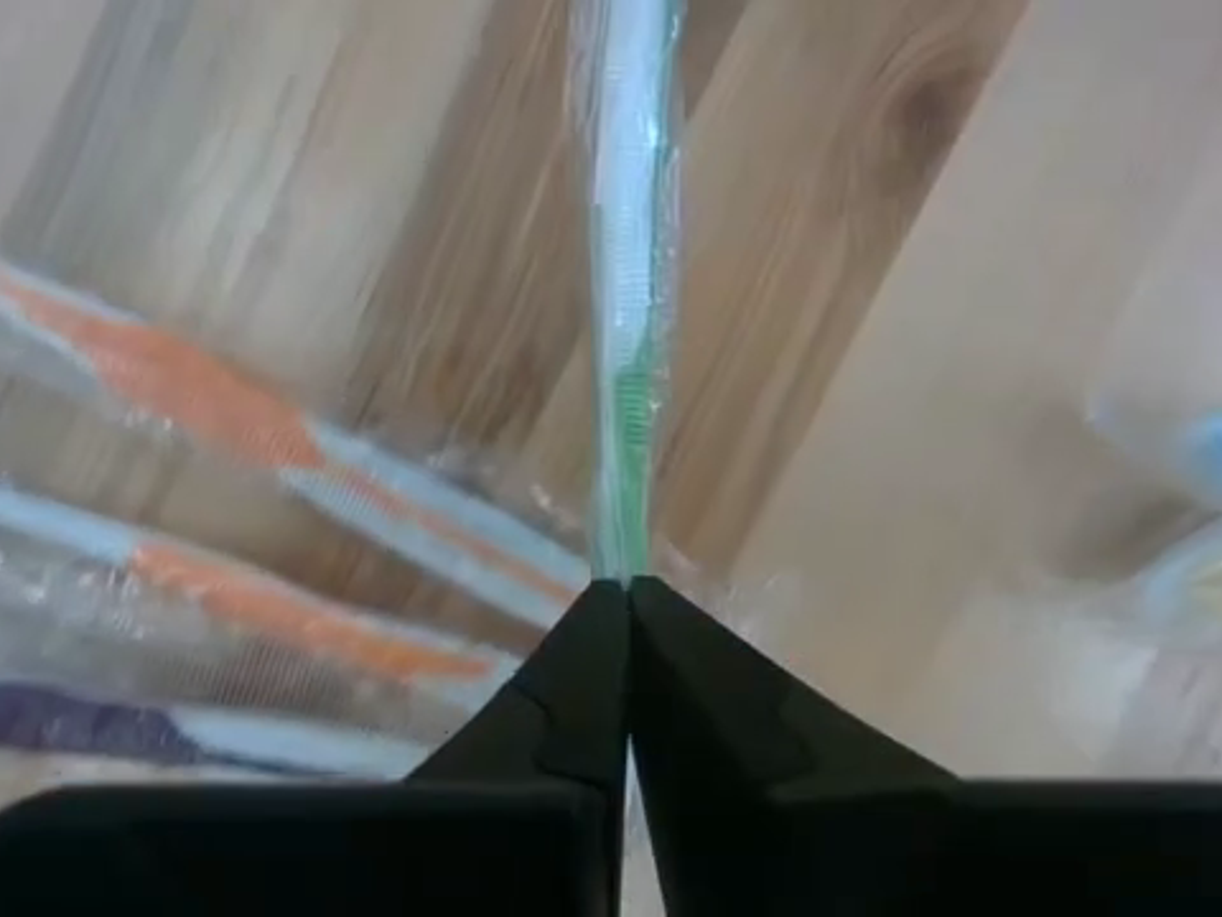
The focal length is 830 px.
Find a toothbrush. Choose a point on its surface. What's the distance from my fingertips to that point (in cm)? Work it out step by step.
Where the fingertips would meet: pixel (631, 610), depth ≈ 11.0 cm
Toothbrush: pixel (44, 329), depth ≈ 12.5 cm
Ahead = object depth - fingertip depth = 12.5 - 11.0 = 1.5 cm
Right of the fingertips ≈ -8.8 cm
Down from the fingertips ≈ -4.0 cm
Total distance = sqrt(ahead^2 + right^2 + down^2) = sqrt(1.5^2 + (-8.8)^2 + (-4.0)^2) = 9.8 cm
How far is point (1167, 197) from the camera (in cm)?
14.8
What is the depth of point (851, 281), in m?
0.142
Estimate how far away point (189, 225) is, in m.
0.126
